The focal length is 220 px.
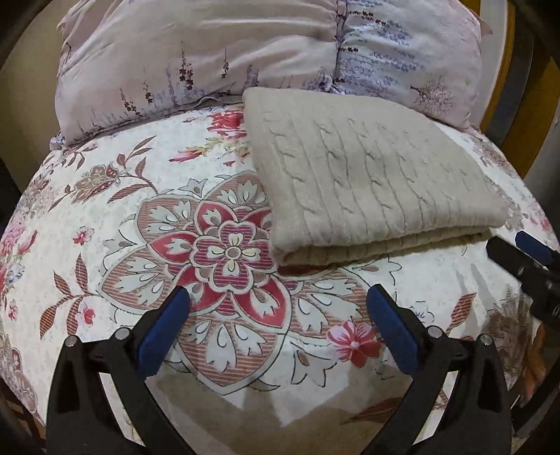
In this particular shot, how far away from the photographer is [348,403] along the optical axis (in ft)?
0.254

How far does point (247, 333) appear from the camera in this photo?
10.1cm

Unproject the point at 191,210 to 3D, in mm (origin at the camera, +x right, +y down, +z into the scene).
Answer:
(-66, -14, 153)

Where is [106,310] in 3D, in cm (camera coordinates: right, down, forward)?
(-11.2, 5.3, 9.9)

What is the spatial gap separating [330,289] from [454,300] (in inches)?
3.75

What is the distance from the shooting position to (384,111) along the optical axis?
0.179 metres

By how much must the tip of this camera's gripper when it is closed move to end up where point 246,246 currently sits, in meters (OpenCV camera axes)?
(-0.020, -0.024, 0.003)

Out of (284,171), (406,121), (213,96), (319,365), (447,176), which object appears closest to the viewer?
(319,365)

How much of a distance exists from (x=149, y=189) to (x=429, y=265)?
9.47 inches

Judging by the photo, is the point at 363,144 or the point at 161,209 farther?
the point at 161,209

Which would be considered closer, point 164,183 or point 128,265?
point 128,265

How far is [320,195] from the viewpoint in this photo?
108 mm

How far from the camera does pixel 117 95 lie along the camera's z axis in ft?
0.666

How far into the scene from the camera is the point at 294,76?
0.258 m

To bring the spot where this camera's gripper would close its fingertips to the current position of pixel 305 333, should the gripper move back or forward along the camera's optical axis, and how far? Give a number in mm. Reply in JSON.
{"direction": "back", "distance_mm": 29}

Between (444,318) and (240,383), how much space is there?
0.427 feet

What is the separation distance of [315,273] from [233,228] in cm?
6.2

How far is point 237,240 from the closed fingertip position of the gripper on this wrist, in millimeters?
38

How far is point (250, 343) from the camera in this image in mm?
98

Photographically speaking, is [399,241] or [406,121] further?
[406,121]

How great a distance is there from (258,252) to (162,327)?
0.237ft

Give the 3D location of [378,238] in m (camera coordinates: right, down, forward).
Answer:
(0.058, 0.006, 0.116)

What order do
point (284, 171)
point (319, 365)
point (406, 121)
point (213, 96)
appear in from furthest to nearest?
point (213, 96)
point (406, 121)
point (284, 171)
point (319, 365)

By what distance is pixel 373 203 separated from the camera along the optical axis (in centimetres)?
11.9

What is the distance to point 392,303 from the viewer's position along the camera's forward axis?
87mm

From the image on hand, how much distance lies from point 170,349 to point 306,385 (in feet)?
0.238

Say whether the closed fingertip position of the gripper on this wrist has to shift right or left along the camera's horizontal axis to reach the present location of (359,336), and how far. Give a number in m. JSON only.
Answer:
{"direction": "right", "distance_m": 0.044}
